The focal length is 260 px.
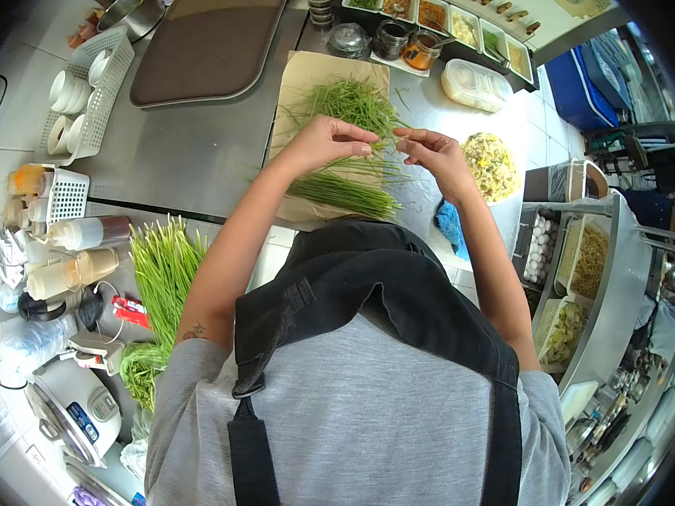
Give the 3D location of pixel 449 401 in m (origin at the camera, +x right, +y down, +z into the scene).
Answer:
(0.080, 0.101, 0.146)

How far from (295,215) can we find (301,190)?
0.181 ft

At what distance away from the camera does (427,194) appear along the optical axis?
0.47 metres

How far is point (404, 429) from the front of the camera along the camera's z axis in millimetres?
136

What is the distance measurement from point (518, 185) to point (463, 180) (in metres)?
0.26

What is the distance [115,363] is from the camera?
0.43 m

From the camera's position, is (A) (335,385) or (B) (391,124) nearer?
(A) (335,385)

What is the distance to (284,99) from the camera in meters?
0.43

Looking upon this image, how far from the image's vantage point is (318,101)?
424mm

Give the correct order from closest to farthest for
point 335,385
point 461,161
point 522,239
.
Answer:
point 335,385 < point 461,161 < point 522,239

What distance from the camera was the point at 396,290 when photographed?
227 millimetres

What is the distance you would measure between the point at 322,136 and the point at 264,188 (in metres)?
0.10

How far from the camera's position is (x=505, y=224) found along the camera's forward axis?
1.571ft

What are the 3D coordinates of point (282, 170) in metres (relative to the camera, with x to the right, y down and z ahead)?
(-0.066, -0.101, 0.302)

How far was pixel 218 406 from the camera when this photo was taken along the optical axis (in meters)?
0.15

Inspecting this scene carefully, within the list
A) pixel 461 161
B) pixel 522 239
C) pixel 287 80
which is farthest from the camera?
pixel 522 239

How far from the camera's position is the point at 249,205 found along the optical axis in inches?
11.79

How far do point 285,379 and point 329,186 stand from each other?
0.36 meters

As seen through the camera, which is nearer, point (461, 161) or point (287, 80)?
point (461, 161)

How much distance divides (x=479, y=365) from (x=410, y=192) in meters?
0.36

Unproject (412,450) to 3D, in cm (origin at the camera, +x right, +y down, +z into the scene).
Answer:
(5.0, 12.3, 12.3)

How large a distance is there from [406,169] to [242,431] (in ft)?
1.55

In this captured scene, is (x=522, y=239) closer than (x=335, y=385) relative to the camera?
No
